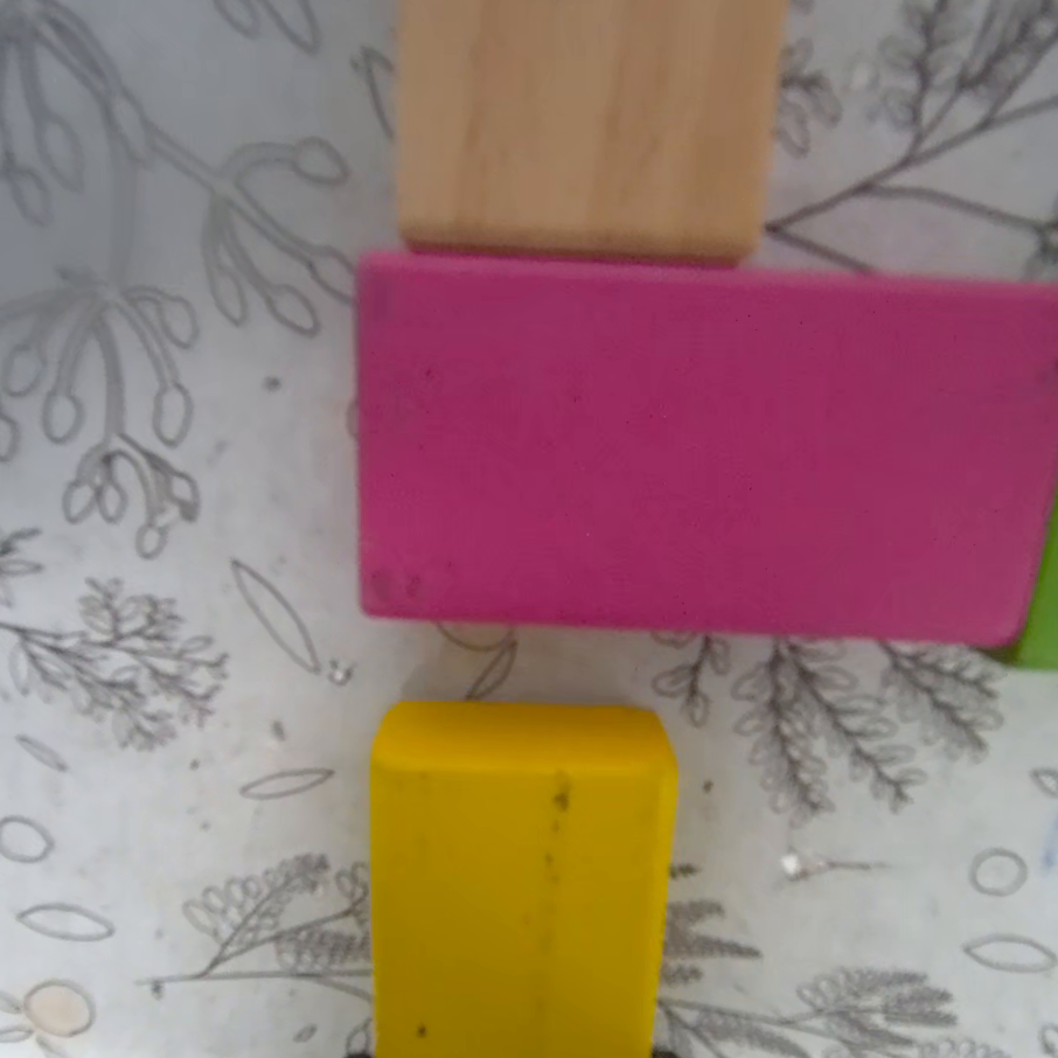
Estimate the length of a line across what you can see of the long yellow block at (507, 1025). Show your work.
True size ~ 2.9 cm
Edges: (376, 1025), (652, 1025)
Apparent size = 652 - 376 = 276 px
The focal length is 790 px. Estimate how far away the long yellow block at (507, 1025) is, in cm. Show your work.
Depth = focal length * true size / apparent size = 790 * 2.9 / 276 = 8.3 cm
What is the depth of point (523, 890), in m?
0.078
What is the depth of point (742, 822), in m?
0.093
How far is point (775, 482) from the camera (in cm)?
6.7
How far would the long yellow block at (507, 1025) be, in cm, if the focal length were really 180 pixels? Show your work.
Depth = focal length * true size / apparent size = 180 * 2.9 / 276 = 1.9 cm
